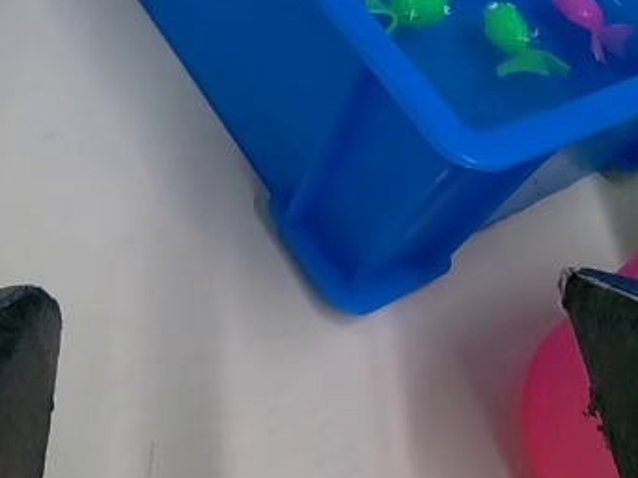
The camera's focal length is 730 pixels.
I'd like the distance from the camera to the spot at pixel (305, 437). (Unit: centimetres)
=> I'd say 20.1 cm.
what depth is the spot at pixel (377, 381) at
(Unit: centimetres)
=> 21.6 cm, roughly.
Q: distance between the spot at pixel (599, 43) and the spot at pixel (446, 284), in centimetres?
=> It's about 15.0 cm.
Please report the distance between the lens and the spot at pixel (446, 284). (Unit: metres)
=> It's about 0.242 m away.
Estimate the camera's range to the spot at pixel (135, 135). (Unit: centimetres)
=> Looks like 23.3 cm.
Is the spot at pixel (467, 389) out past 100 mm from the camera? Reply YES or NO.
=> YES.
